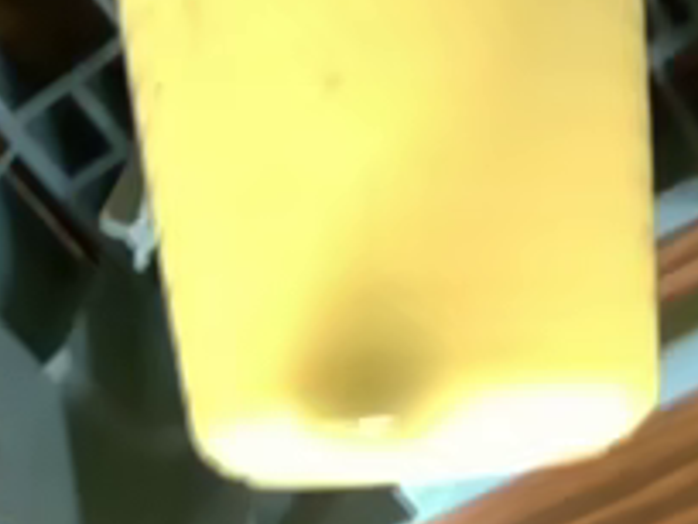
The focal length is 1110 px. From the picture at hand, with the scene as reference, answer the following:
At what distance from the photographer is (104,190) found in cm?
24.6

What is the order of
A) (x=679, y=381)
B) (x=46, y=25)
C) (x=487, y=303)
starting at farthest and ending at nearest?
1. (x=46, y=25)
2. (x=679, y=381)
3. (x=487, y=303)

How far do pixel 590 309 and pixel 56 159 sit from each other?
14.6 centimetres

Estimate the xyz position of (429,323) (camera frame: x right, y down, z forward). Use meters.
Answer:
(0.009, 0.007, 0.122)

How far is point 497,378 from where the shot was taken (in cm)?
12.3

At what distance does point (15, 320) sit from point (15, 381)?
0.050 feet

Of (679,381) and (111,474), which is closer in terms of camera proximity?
(679,381)

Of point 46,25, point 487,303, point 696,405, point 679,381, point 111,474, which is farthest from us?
point 696,405

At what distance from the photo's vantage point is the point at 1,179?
23.6 centimetres

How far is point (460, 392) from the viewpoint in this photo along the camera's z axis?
122 millimetres

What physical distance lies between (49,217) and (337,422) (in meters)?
0.143

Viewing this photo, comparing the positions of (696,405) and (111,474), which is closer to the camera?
(111,474)

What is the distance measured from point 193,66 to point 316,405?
0.042m

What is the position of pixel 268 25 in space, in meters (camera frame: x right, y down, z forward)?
(-0.009, -0.026, 0.123)

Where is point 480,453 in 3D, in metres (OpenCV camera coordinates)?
(0.015, 0.022, 0.129)

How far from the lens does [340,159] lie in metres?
0.122

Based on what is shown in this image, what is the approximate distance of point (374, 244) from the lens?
0.400 feet

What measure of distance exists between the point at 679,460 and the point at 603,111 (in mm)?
186

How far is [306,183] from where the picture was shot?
0.123 meters

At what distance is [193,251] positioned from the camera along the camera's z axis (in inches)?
5.19

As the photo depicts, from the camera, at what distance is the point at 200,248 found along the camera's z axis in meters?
0.131
